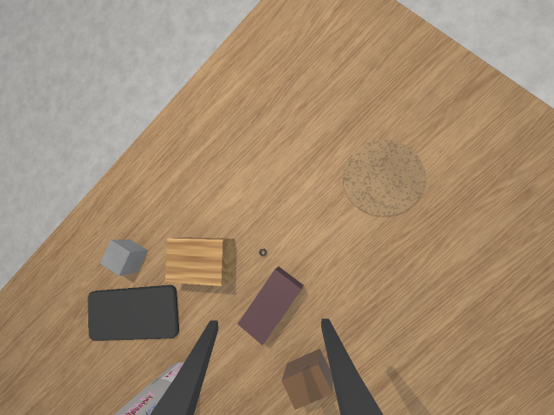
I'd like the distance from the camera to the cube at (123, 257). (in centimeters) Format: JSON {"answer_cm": 36.0}
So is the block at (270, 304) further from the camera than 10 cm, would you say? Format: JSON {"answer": true}
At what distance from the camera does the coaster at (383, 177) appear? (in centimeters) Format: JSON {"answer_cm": 32.8}
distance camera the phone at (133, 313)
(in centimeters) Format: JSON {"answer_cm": 38.3}
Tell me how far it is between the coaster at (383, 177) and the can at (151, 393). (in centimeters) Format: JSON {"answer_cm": 38.5}
